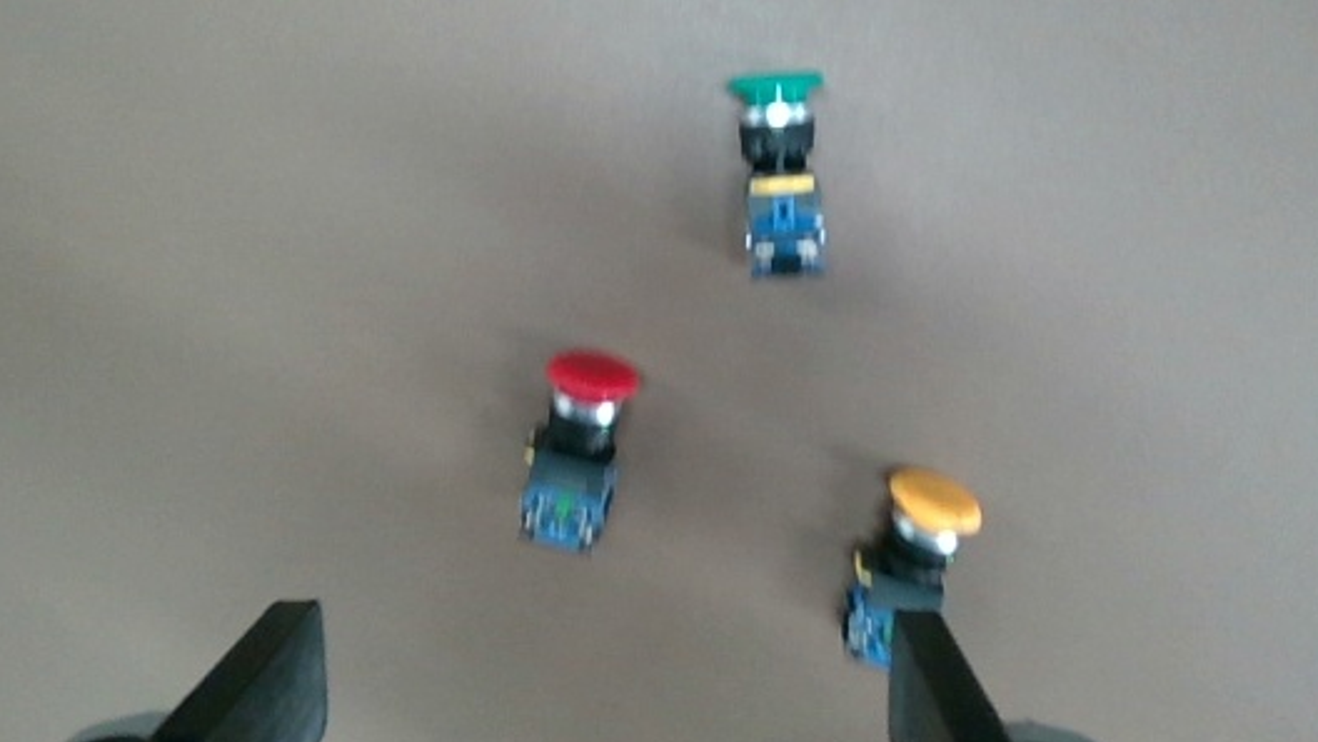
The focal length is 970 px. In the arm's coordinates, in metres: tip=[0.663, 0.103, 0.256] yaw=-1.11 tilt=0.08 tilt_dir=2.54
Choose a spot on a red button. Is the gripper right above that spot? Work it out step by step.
Red button: pixel (582, 375)
Going straight down, the gripper lands at: (689, 330)
Gap right in the picture ≈ -0.043 m
Gap up in the picture ≈ -0.014 m
Picture right, in the arm's axes = (cos(yaw), sin(yaw)) = (cos(-1.11), sin(-1.11)) = (0.445, -0.896)
Picture up, in the arm's axes = (-sin(yaw), cos(yaw)) = (0.896, 0.445)
Move = gap right × picture right + gap up × picture up = -0.043 × (0.445, -0.896) + (-0.014) × (0.896, 0.445) = (-0.032, 0.032) m
New position = tip + move = (0.663, 0.103) + (-0.032, 0.032) = (0.631, 0.135) m
Distance to move = √((-0.032)² + 0.032²) = 0.045 m
Lined up (within 0.02 m)? 0.045 ≥ 0.02, so no
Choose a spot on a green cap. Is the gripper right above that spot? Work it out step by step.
Green cap: pixel (755, 88)
Going straight down, the gripper lands at: (689, 330)
Gap right in the picture ≈ 0.027 m
Gap up in the picture ≈ 0.100 m
Picture right, in the arm's axes = (cos(yaw), sin(yaw)) = (cos(-1.11), sin(-1.11)) = (0.445, -0.896)
Picture up, in the arm's axes = (-sin(yaw), cos(yaw)) = (0.896, 0.445)
Move = gap right × picture right + gap up × picture up = 0.027 × (0.445, -0.896) + 0.100 × (0.896, 0.445) = (0.102, 0.020) m
New position = tip + move = (0.663, 0.103) + (0.102, 0.020) = (0.765, 0.123) m
Distance to move = √(0.102² + 0.020²) = 0.104 m
Lined up (within 0.02 m)? 0.104 ≥ 0.02, so no
